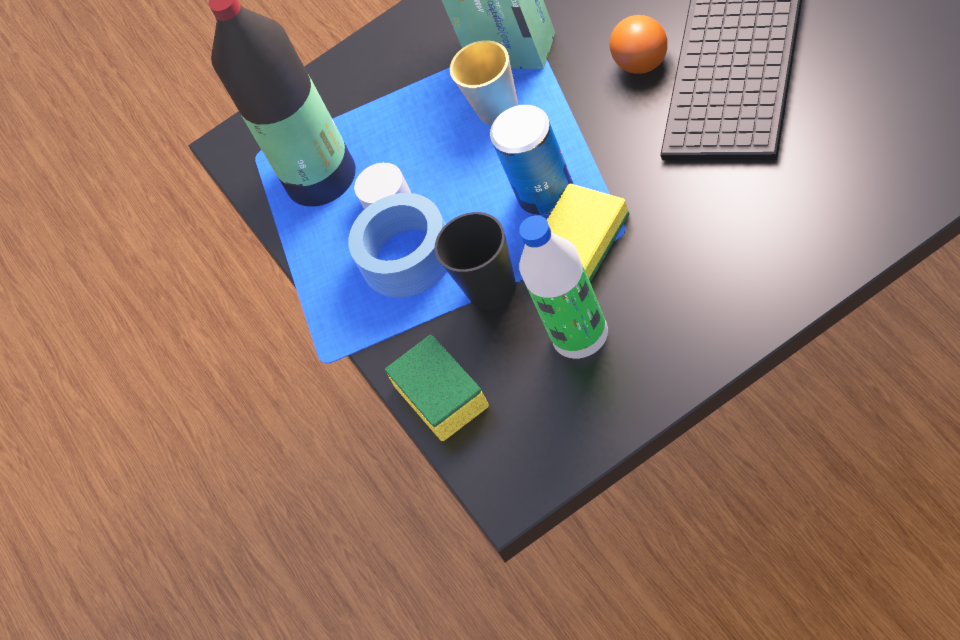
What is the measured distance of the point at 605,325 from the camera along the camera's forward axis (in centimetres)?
211.8

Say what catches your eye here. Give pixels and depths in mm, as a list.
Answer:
- bottle [280,104]: 2193 mm

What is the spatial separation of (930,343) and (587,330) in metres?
0.942

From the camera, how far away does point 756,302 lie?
209.5 cm

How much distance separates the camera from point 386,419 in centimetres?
305.1

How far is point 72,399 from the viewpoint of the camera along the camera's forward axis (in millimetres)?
3245

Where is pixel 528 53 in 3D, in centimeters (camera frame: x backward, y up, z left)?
(-233.8, 31.2, -5.7)

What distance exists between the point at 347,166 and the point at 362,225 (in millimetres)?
117

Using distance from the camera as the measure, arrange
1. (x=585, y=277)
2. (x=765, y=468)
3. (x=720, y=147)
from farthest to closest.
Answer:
(x=765, y=468) > (x=720, y=147) > (x=585, y=277)

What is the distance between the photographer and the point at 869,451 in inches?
109.95

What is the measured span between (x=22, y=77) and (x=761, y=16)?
184.2 cm

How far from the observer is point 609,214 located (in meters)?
2.176

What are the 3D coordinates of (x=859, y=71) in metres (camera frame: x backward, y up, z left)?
(-2.227, 0.277, -0.423)

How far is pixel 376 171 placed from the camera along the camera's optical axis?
2.294 meters

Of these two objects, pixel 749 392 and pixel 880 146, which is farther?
pixel 749 392

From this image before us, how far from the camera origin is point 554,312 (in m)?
2.049

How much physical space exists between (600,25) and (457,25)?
176 millimetres

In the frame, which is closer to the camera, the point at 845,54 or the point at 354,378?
the point at 845,54
